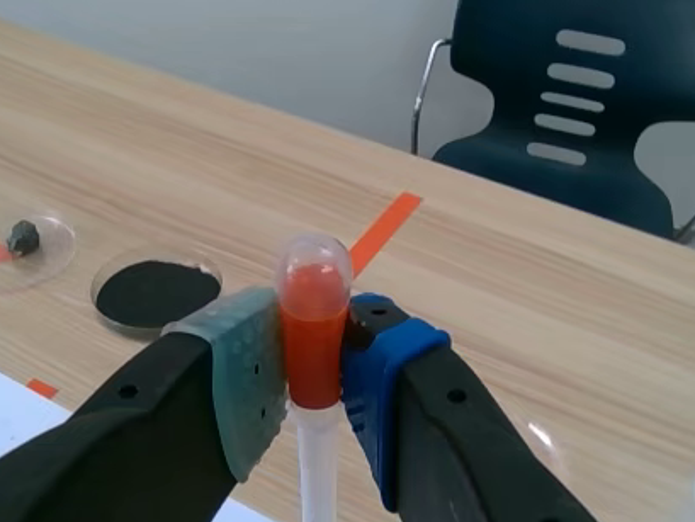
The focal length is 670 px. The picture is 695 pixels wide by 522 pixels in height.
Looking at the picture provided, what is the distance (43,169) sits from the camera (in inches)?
23.41

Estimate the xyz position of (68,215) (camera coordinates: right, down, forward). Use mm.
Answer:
(-223, -36, 545)

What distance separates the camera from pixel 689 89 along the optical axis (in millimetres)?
1026

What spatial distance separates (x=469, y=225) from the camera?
1.831 feet

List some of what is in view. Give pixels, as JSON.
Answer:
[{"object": "dropper", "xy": [316, 512]}]

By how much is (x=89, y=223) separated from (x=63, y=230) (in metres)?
0.02

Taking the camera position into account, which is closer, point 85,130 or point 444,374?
point 444,374

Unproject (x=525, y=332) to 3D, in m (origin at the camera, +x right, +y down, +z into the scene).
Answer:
(0.126, 0.051, 0.464)

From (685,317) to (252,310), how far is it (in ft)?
1.52

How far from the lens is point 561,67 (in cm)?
110.0

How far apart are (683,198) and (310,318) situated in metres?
1.66

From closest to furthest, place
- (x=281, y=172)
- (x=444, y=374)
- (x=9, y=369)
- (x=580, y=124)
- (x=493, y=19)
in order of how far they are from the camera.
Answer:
1. (x=444, y=374)
2. (x=9, y=369)
3. (x=281, y=172)
4. (x=493, y=19)
5. (x=580, y=124)

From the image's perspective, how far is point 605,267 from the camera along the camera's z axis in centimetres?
52.3

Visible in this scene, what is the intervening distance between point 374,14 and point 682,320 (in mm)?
853

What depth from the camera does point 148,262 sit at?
0.50m

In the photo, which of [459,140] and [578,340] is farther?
[459,140]

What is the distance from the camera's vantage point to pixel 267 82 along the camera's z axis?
1231 mm

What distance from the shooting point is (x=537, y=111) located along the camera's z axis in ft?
3.86
